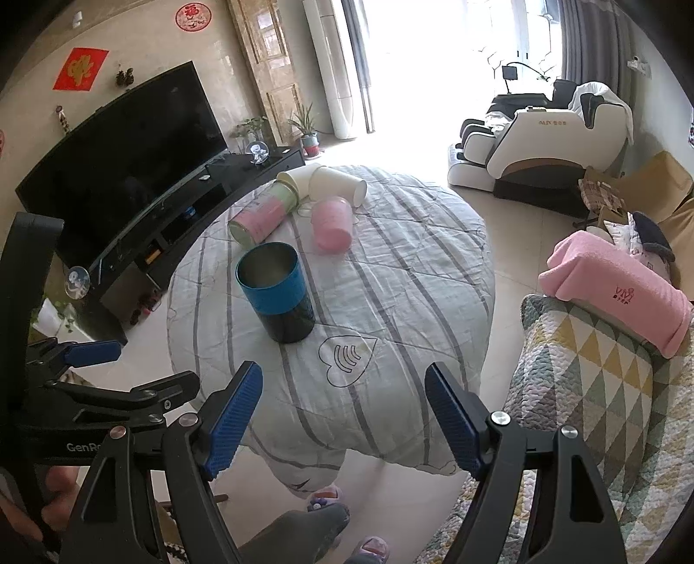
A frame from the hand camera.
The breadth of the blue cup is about six centimetres.
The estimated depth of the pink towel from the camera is fifty-five centimetres.
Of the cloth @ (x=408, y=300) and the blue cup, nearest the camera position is the blue cup.
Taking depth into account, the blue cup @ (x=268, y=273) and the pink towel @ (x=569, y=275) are seventy-seven centimetres apart.
